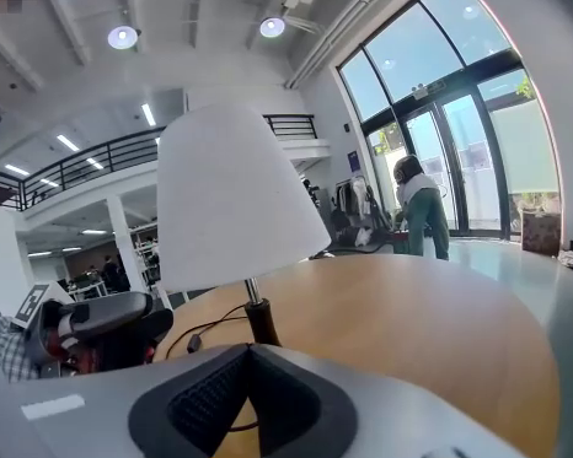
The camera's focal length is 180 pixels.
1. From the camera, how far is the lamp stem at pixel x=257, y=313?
22 cm
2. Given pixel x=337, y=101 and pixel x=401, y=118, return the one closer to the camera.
pixel x=401, y=118
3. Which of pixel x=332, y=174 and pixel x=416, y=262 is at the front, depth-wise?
pixel x=416, y=262
